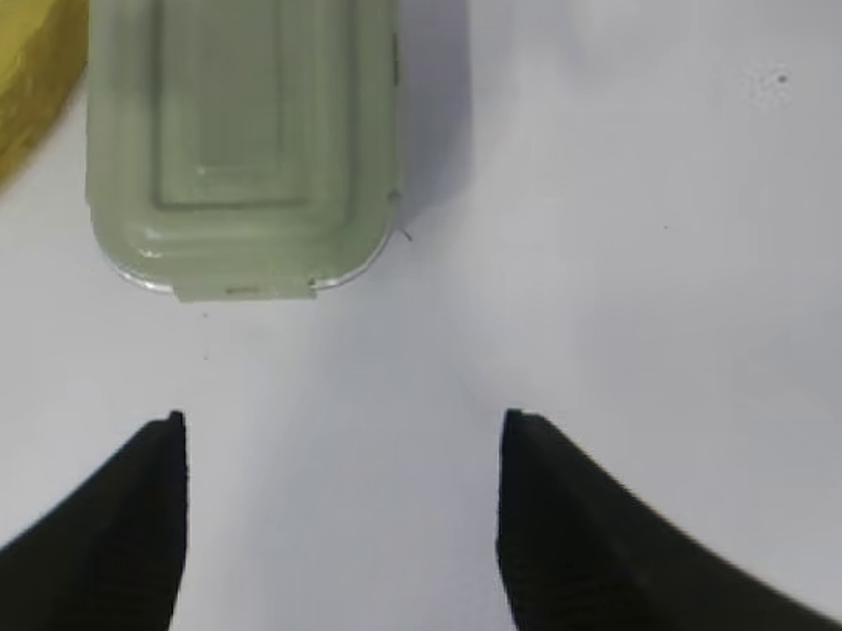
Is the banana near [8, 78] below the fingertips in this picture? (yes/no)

no

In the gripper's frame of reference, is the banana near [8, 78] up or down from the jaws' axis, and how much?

3.2 cm up

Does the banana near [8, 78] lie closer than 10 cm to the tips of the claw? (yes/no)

no

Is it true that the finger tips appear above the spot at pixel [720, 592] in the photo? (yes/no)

yes

